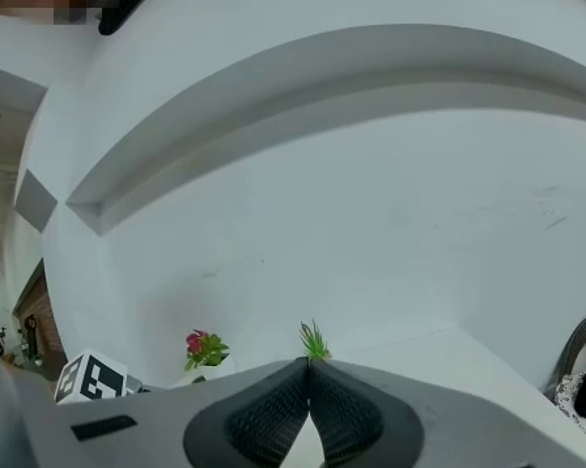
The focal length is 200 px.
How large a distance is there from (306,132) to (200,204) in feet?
1.188

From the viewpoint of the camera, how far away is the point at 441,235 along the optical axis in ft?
1.359

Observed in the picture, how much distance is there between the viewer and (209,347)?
1.414 ft

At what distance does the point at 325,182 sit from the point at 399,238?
0.753ft

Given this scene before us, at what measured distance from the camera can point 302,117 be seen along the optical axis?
0.511 m

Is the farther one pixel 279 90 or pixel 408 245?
pixel 279 90

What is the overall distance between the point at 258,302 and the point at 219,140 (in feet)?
1.603

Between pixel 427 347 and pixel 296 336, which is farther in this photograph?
pixel 296 336

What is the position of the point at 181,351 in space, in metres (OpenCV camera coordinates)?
(-0.403, 0.399, 0.577)

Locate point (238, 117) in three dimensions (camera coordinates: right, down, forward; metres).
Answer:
(-0.164, -0.352, 0.554)

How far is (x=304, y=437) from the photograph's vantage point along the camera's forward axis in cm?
21.3

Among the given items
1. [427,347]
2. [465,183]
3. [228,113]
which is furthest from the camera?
[228,113]

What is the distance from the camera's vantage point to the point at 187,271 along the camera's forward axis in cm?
57.3

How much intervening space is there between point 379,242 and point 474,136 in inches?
16.38

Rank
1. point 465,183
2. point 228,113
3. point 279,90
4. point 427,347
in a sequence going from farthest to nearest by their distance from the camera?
point 228,113 → point 279,90 → point 465,183 → point 427,347

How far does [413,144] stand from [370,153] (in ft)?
0.389

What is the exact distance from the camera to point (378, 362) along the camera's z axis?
1.188 feet

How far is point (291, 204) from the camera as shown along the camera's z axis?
505 mm

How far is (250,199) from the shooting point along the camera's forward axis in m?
0.532

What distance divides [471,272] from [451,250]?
0.085 meters

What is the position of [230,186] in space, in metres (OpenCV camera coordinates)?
(-0.174, -0.136, 0.548)

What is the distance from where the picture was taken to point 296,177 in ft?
1.658

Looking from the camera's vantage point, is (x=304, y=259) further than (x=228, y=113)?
No
